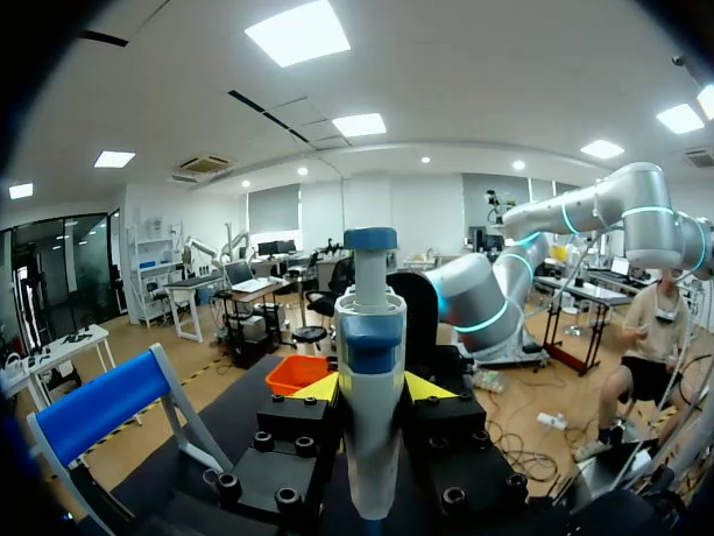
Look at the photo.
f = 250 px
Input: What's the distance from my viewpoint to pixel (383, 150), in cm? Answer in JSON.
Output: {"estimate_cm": 365}
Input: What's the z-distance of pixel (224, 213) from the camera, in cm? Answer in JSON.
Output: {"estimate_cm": 546}
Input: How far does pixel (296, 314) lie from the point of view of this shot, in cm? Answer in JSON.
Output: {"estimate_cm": 364}
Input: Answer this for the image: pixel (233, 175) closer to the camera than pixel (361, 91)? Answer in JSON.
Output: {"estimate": false}
